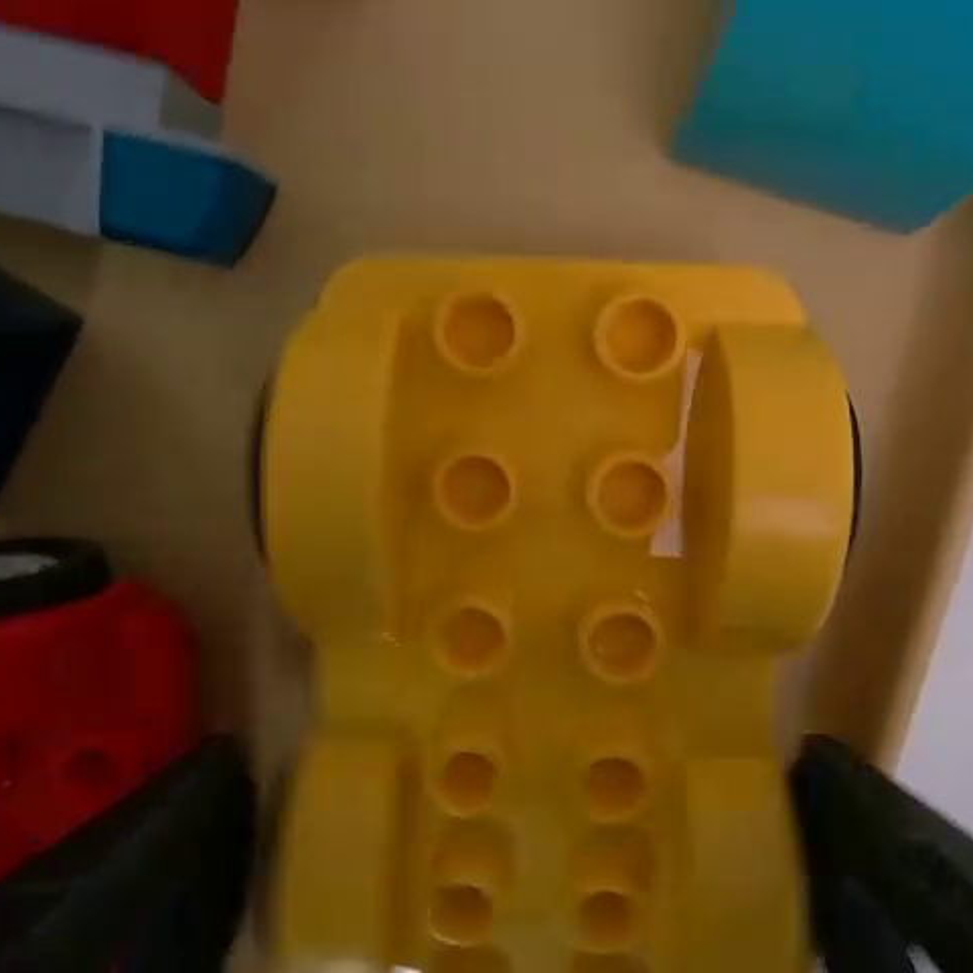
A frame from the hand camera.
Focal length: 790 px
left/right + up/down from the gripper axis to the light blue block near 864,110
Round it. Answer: Just 0.04 meters to the right and 0.07 meters up.
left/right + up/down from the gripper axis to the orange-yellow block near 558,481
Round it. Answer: Just 0.00 meters to the right and 0.04 meters up.
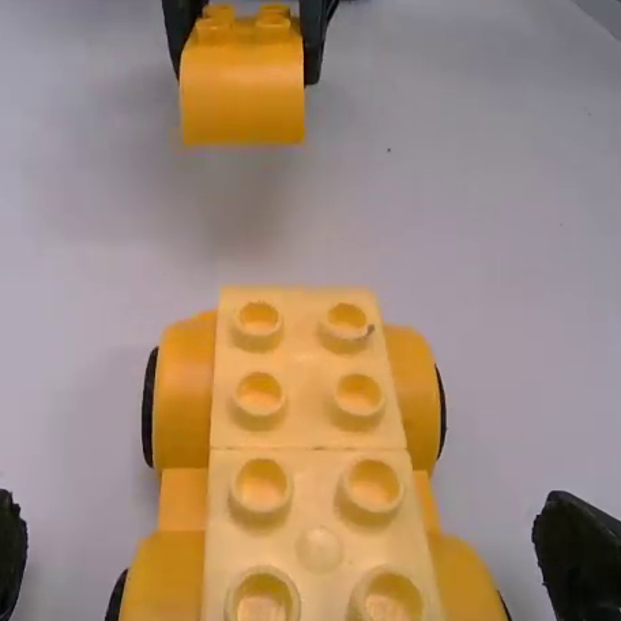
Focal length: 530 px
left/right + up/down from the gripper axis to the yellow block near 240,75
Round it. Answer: Just 0.01 meters to the left and 0.07 meters up.
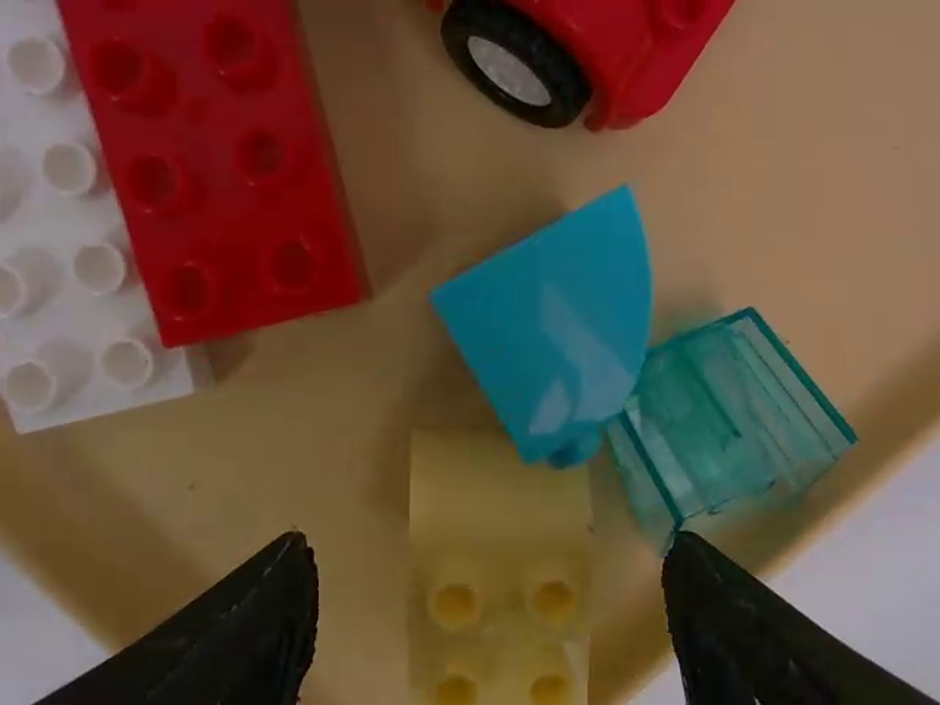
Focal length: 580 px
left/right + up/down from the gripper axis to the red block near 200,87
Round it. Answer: Just 0.04 meters to the left and 0.07 meters up.
